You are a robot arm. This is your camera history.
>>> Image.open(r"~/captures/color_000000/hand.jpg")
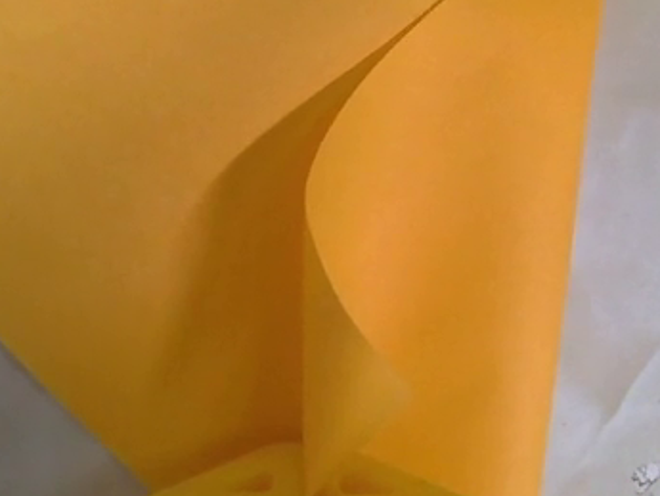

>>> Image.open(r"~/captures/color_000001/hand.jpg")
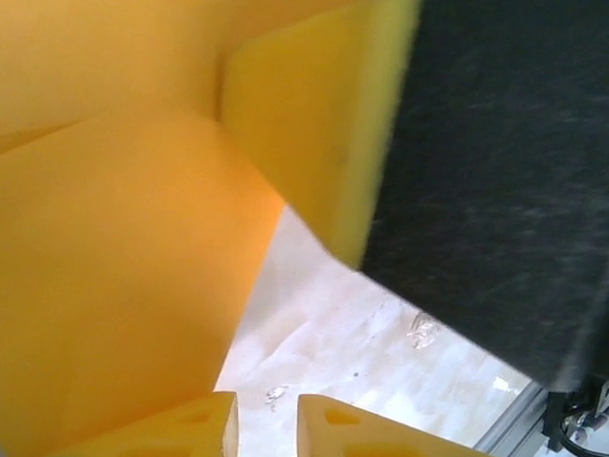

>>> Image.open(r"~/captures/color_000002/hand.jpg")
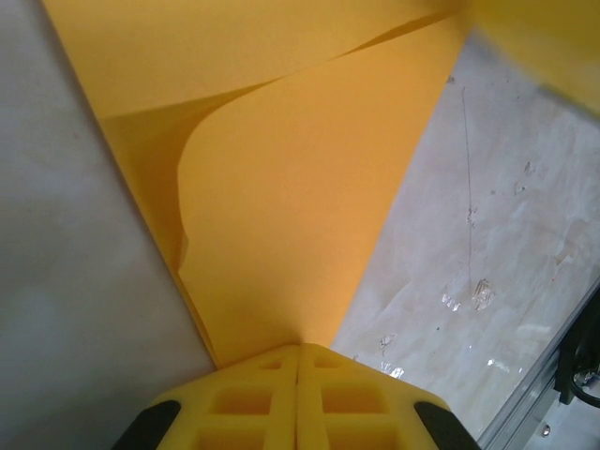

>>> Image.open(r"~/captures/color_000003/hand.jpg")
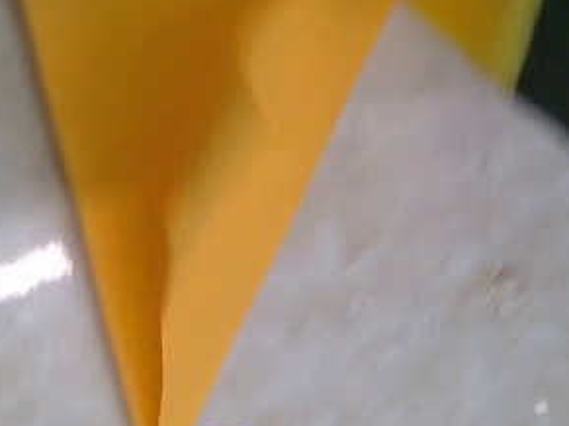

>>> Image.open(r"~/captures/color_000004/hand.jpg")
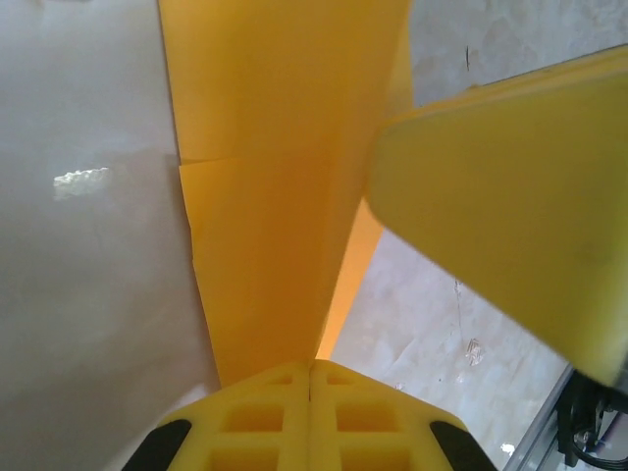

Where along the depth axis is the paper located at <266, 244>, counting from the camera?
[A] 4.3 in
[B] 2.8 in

A

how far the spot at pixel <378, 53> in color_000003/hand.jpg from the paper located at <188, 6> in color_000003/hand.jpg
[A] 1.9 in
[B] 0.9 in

A

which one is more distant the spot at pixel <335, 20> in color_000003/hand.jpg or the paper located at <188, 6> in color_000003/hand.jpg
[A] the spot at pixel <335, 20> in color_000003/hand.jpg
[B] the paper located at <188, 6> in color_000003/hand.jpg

A

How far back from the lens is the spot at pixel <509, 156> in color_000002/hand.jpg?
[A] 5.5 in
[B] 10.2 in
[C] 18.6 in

A

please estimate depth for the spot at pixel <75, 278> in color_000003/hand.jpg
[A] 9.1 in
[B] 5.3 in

B

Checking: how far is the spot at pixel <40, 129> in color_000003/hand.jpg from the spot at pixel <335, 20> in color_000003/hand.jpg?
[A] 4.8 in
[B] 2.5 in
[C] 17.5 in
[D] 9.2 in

B

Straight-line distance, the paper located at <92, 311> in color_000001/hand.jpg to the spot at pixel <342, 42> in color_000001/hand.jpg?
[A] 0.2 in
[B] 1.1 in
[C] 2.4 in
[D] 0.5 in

C

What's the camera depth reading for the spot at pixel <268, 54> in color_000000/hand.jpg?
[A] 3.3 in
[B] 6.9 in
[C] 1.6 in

A

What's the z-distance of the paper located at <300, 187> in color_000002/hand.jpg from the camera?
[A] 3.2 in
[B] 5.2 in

A

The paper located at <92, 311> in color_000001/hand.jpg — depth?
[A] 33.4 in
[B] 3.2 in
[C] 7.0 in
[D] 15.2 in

B

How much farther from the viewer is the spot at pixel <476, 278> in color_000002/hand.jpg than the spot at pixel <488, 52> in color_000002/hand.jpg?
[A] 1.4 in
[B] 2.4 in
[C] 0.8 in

A

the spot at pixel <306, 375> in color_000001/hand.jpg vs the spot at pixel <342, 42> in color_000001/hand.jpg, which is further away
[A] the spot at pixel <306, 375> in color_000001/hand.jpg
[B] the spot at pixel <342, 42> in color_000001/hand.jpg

A

